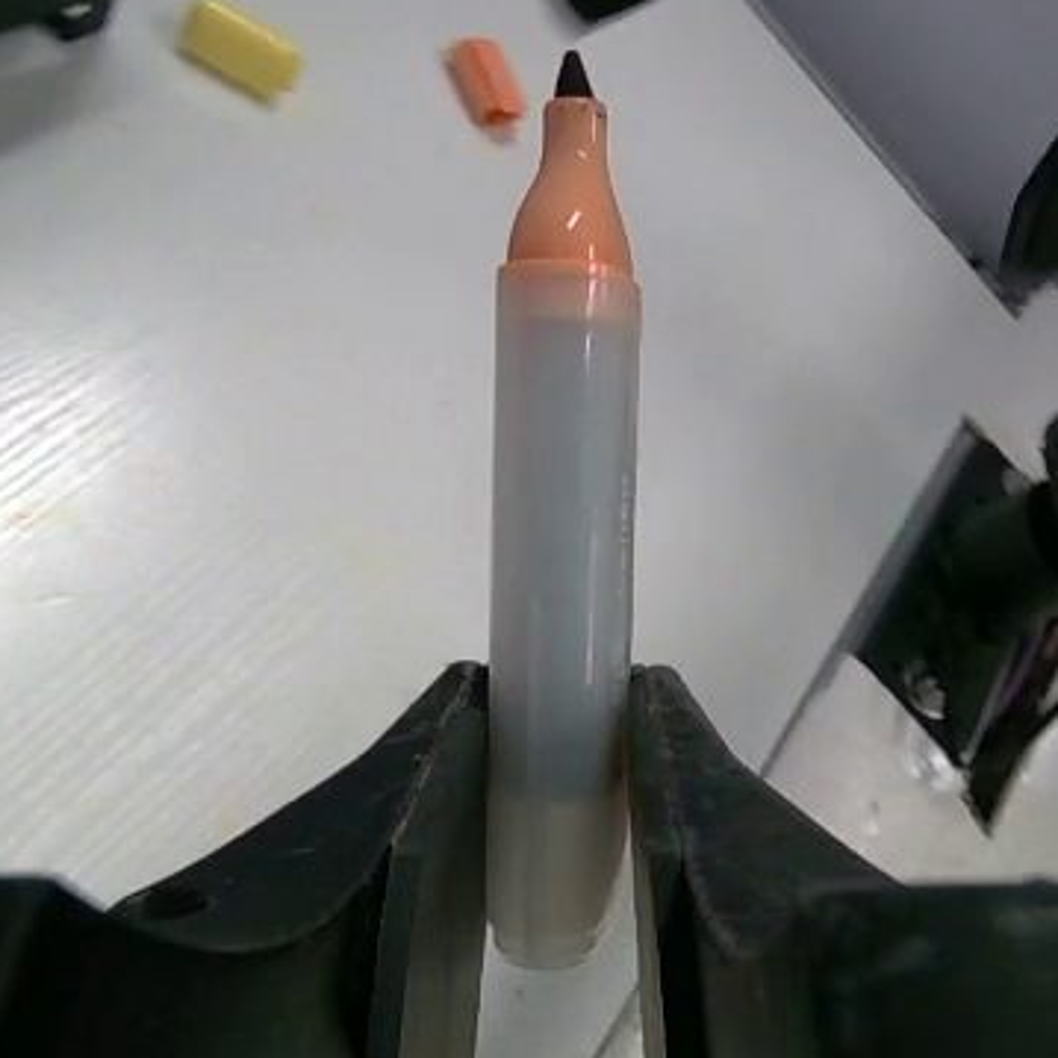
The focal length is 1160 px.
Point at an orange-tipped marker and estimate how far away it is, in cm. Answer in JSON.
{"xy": [475, 63], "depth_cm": 52.1}
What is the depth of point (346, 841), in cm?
8.7
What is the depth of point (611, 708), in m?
0.129
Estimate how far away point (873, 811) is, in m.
0.496
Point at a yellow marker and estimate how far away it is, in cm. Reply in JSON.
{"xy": [222, 39], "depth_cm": 44.1}
